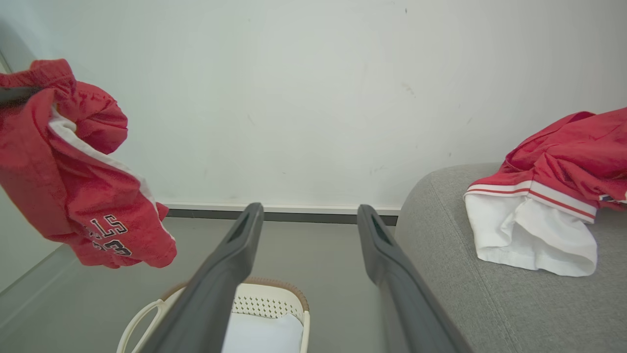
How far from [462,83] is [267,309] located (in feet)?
2.248

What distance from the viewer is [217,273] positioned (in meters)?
0.073

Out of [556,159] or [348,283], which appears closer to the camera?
[556,159]

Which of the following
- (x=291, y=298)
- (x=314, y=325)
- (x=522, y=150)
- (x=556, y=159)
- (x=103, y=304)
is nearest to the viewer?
(x=556, y=159)

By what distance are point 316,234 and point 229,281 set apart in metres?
0.742

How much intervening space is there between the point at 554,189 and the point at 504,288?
120 millimetres

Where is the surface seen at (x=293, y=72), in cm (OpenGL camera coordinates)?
(-5.0, 31.1, -60.5)

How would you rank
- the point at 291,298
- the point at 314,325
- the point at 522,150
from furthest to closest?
the point at 314,325, the point at 291,298, the point at 522,150

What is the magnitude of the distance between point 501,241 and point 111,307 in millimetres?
875

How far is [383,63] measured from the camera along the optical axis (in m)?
0.564

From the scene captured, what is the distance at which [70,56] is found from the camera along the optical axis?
654 mm

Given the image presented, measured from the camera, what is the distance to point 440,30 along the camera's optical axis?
51.1cm

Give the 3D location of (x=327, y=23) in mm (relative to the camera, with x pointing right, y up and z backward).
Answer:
(32, 391, -538)

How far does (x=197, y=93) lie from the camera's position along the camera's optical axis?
0.673 m

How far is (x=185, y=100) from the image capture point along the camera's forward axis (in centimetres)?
68.7

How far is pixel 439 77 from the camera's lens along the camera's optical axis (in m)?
0.559

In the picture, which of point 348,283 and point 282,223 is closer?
point 348,283

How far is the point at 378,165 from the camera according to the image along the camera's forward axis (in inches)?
27.75

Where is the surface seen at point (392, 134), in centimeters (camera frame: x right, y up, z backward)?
(21.4, 16.3, -64.9)

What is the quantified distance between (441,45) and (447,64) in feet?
0.150

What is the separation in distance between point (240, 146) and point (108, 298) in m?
0.570

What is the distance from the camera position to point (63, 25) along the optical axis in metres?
0.617

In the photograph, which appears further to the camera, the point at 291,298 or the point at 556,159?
the point at 291,298
